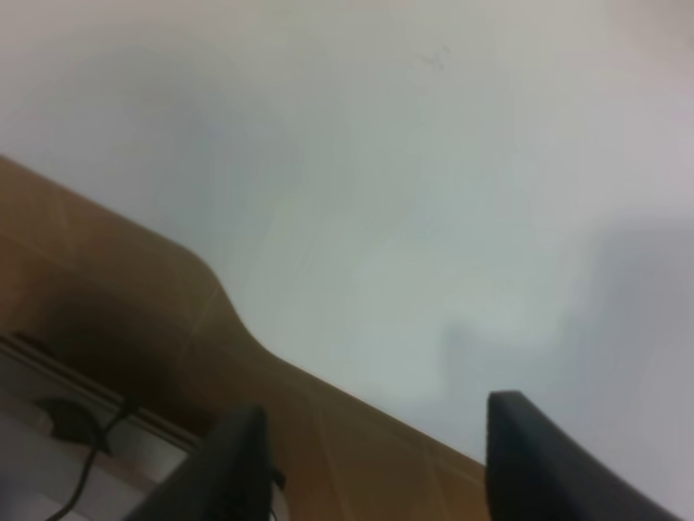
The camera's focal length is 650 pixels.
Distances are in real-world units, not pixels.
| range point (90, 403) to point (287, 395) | 8.6 cm |
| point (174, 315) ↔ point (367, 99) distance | 13.7 cm |
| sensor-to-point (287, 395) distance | 29.4 cm |
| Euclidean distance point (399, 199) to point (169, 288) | 11.5 cm |
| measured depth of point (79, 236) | 30.5 cm |
